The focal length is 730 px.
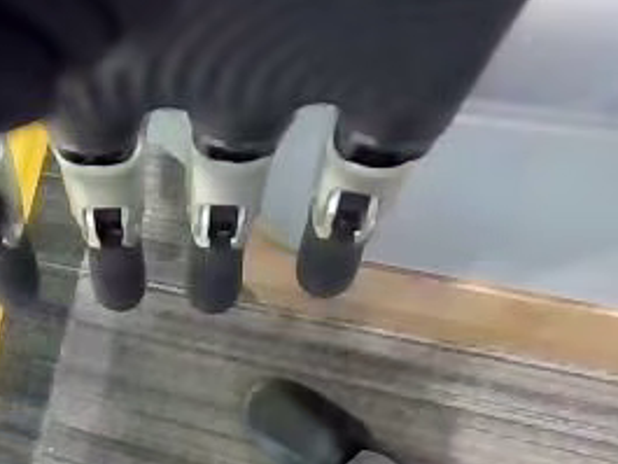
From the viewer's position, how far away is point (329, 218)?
0.551 feet

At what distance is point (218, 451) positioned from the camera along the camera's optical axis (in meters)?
0.580

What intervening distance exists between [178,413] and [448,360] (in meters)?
0.213

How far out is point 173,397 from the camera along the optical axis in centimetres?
59.4

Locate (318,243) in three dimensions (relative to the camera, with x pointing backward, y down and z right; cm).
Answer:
(-18.6, 0.3, 0.2)

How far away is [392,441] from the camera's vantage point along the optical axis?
0.559 metres

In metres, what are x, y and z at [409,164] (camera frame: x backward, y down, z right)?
(-0.144, -0.012, 0.017)

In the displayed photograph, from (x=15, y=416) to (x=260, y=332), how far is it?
0.784 ft

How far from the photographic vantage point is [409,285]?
510mm

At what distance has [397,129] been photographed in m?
0.117

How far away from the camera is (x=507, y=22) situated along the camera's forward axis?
9.3 centimetres

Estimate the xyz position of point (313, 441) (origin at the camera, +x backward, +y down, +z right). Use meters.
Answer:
(-0.540, 0.154, 0.005)

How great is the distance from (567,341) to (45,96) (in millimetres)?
468

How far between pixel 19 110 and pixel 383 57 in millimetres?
47

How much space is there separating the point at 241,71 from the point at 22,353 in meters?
0.594

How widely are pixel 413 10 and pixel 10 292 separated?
0.133 metres

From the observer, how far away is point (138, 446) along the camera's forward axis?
0.591 metres

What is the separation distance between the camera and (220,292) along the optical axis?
0.676 ft
